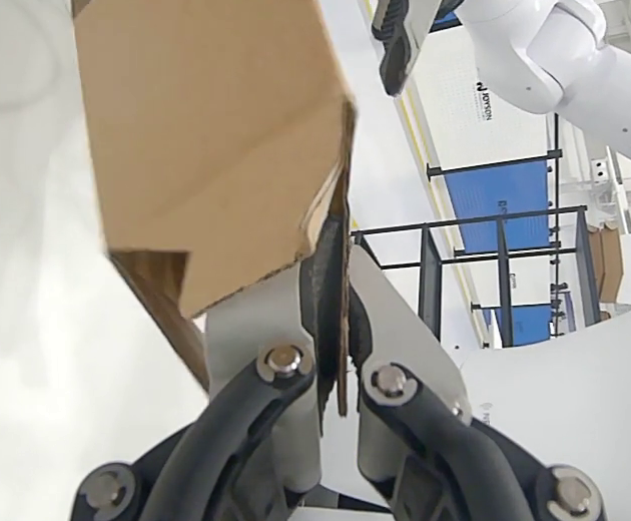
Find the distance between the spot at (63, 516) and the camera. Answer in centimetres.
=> 26.0 centimetres.
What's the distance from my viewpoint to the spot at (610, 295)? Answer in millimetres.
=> 1841 millimetres.
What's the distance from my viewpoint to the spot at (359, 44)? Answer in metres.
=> 2.848 metres.
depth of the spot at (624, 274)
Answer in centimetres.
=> 179.8 centimetres.
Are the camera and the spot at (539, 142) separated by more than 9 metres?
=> Nope.
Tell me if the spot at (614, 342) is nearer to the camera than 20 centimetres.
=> Nope.
